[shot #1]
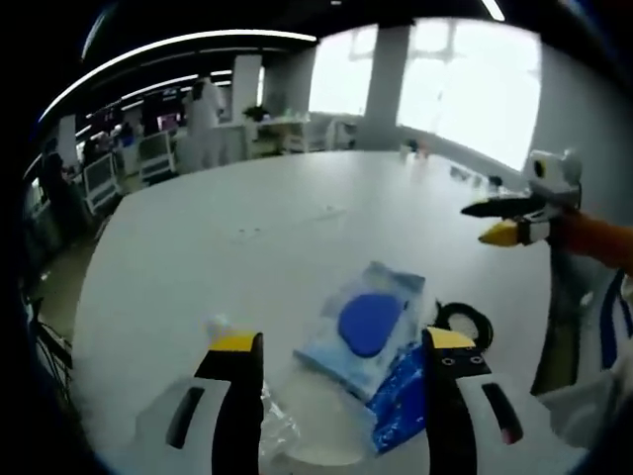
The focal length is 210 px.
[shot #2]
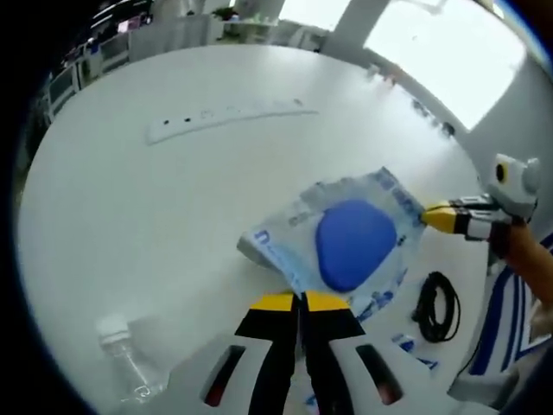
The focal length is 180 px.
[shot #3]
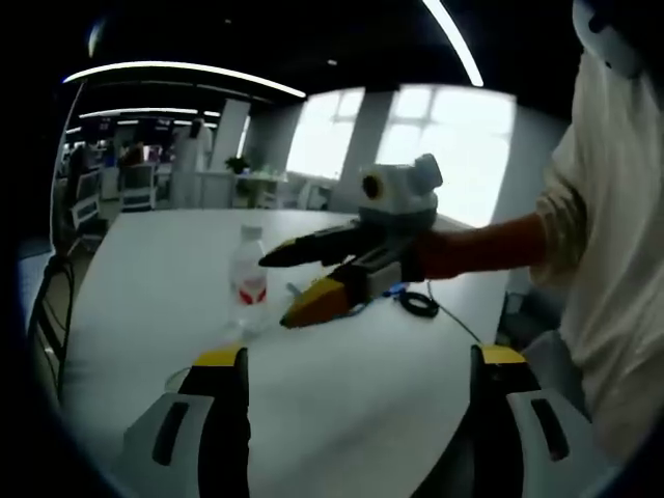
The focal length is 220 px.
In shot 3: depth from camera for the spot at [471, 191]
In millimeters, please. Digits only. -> 2183
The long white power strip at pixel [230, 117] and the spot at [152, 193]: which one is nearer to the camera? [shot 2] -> spot at [152, 193]
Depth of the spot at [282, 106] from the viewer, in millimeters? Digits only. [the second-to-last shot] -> 276
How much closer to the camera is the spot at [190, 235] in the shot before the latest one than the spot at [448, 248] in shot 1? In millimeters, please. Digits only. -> 320
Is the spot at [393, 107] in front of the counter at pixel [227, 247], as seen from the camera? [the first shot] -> No.
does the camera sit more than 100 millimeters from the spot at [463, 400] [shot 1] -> No.
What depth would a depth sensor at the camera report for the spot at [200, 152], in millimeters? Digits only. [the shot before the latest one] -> 183
